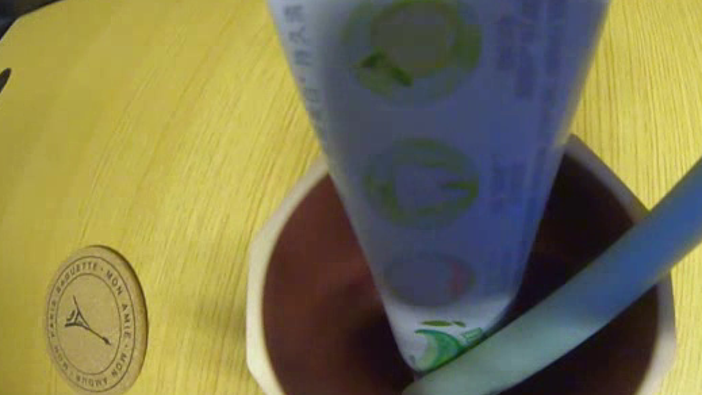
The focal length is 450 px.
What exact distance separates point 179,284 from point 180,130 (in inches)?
3.85

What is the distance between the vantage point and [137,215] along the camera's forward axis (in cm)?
21.9

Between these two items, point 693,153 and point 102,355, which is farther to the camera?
point 102,355

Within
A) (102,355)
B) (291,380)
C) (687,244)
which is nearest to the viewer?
(687,244)

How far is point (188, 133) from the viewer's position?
23.2 cm

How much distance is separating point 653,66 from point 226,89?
0.782 ft

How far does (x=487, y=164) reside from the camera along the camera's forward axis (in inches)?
2.37

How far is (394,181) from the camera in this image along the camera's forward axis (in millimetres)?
66

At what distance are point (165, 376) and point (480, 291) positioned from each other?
0.564ft

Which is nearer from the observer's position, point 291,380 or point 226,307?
point 291,380

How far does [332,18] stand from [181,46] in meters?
0.265

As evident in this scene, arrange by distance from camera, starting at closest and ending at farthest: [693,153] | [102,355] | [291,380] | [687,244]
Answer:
[687,244] → [291,380] → [693,153] → [102,355]

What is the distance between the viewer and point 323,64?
0.056 meters

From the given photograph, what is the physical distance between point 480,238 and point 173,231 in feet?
0.587

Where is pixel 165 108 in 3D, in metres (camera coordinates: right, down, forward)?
(-0.117, -0.061, 0.245)

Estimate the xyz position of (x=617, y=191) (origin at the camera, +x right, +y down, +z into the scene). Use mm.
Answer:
(55, -2, 78)

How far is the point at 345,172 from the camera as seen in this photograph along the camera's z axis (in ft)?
0.230

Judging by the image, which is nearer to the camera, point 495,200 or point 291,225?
point 495,200

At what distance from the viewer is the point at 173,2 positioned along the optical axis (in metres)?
0.300

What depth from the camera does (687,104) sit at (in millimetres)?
167

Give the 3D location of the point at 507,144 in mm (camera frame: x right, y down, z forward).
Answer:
(22, -9, 58)

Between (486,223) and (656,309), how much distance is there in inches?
1.58

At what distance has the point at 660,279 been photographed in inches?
2.58
